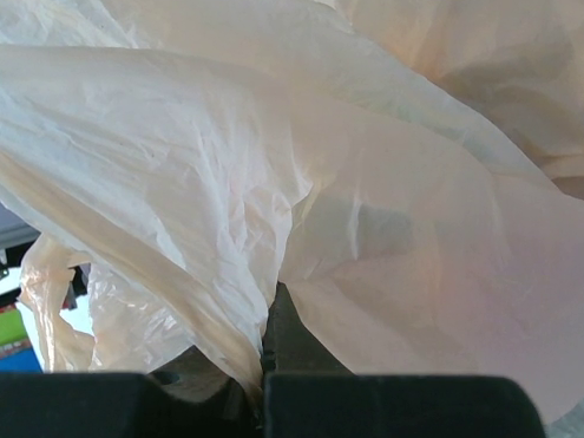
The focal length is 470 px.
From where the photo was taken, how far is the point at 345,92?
0.514 feet

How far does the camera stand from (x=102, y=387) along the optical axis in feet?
0.108

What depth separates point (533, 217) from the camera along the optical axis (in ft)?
0.530

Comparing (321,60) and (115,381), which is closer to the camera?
(115,381)

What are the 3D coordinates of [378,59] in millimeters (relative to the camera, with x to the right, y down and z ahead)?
(29, -53, 157)

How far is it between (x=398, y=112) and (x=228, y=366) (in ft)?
0.373

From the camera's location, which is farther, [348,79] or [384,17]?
[384,17]

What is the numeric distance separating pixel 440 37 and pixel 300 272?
11.3 cm

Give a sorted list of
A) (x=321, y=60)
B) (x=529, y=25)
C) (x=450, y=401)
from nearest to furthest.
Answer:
(x=450, y=401)
(x=321, y=60)
(x=529, y=25)

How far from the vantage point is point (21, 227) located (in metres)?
0.924

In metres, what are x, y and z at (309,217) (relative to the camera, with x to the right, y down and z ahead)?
(0.006, 0.000, 0.148)

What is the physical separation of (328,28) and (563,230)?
105mm

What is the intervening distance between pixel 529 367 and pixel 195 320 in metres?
0.126

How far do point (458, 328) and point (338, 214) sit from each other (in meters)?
0.058

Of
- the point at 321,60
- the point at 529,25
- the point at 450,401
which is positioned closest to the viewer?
the point at 450,401

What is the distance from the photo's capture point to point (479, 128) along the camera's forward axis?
0.165m

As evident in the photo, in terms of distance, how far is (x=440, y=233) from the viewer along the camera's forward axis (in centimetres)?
16.1

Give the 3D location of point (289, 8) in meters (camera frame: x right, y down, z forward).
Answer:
(-0.001, -0.066, 0.148)

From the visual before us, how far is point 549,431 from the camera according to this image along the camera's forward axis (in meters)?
0.248

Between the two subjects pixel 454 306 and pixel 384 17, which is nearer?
pixel 454 306

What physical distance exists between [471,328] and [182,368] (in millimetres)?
115

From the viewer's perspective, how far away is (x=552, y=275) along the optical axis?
0.160 metres

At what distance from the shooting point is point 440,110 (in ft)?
0.537
